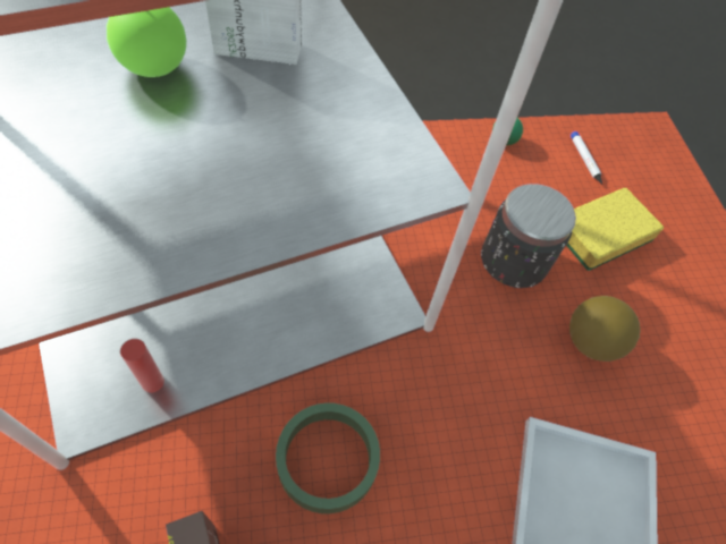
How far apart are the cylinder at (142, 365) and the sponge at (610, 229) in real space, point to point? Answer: 523 millimetres
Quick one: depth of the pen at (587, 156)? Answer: 753 millimetres
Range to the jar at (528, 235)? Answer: 568 millimetres
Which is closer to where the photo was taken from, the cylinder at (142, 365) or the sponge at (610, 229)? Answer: the cylinder
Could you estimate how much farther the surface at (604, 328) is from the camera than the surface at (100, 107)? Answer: 99 millimetres
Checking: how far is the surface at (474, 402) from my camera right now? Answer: 568 millimetres
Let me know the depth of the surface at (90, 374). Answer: 545 millimetres
